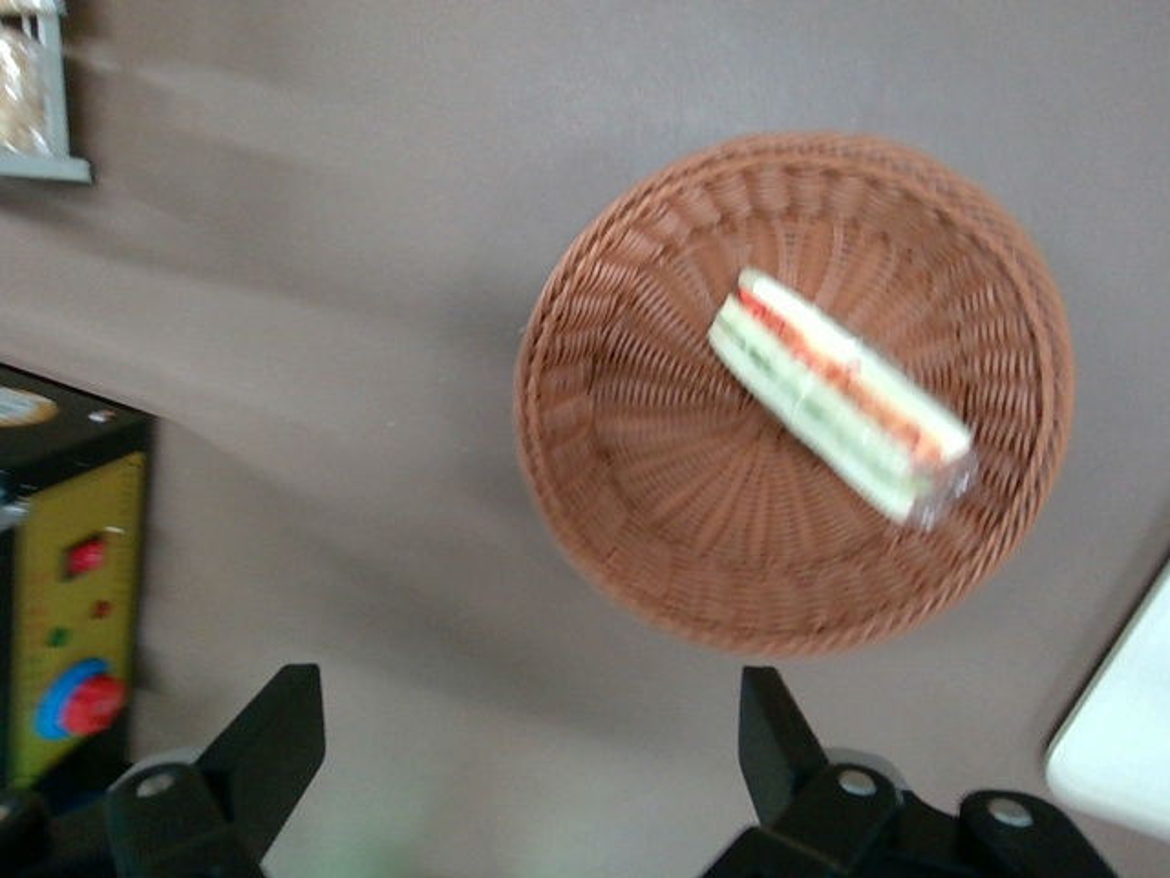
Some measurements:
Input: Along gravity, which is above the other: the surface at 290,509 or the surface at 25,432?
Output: It's the surface at 25,432.
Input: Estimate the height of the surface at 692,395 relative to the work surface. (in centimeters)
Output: It's 1.7cm up.
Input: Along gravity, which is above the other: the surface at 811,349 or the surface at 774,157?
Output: The surface at 811,349 is higher.
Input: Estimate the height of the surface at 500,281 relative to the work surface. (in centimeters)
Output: It's 0.0cm up.
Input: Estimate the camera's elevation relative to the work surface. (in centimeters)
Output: It's 43.6cm up.
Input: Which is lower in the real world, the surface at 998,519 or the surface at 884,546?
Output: The surface at 884,546 is lower.
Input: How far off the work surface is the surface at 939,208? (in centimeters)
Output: It's 5.6cm up.
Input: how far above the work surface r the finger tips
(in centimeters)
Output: I'd estimate 30.0cm.
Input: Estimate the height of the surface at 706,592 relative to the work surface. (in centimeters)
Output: It's 3.0cm up.
